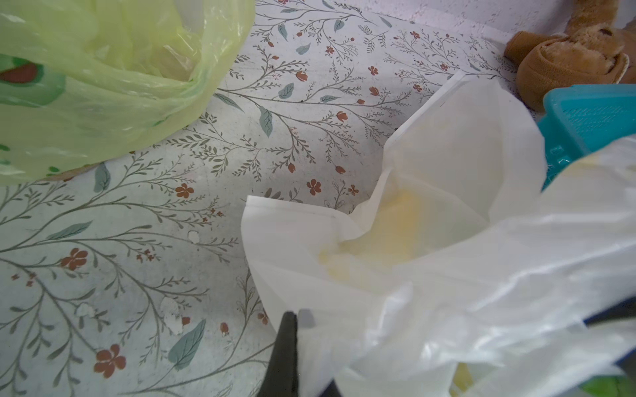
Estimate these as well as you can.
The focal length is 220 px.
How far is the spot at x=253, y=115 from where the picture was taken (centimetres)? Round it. Maybe 25 centimetres.
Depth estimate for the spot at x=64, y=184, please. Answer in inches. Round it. About 7 inches.
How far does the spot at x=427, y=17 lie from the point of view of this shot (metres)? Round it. 0.42 metres or so.
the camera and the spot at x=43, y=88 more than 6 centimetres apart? Yes.
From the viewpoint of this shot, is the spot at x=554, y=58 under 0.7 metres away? Yes.
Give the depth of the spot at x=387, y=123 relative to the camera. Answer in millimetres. Roughly 288 millimetres from the viewpoint.
